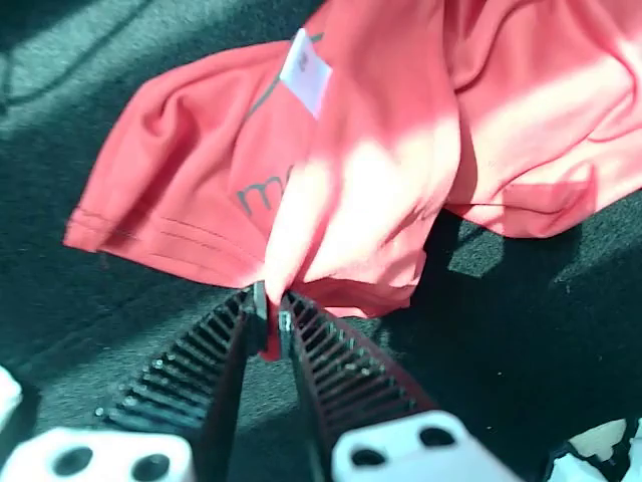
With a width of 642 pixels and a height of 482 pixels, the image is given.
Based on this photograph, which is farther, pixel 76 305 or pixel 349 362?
pixel 76 305

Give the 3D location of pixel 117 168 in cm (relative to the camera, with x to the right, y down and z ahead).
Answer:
(-7.5, -2.6, 17.9)

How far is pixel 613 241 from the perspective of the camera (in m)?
0.212

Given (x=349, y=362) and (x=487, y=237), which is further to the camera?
(x=487, y=237)

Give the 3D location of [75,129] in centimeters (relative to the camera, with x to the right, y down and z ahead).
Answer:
(-9.8, -4.4, 19.2)

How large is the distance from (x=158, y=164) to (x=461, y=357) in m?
0.169

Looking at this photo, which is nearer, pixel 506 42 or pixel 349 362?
pixel 349 362

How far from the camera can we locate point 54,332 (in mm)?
222

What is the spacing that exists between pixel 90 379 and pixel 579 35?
26.1cm

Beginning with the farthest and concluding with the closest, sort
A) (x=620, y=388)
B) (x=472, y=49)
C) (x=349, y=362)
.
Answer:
(x=620, y=388)
(x=472, y=49)
(x=349, y=362)

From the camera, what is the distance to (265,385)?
9.22 inches

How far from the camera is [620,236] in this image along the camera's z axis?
0.692 ft

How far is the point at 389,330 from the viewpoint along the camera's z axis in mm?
226

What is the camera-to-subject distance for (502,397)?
0.772 feet

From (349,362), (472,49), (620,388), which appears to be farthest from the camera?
(620,388)

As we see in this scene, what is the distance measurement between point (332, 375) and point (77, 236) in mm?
148

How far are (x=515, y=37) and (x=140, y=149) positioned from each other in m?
0.146

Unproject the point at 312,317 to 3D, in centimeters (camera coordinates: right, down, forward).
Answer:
(0.1, 2.2, 12.0)

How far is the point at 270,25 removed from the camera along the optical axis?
181 millimetres

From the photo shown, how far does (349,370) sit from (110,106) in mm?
153

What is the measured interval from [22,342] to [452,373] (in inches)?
8.42

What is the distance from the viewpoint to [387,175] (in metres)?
0.146

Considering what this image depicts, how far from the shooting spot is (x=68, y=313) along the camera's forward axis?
0.719 ft
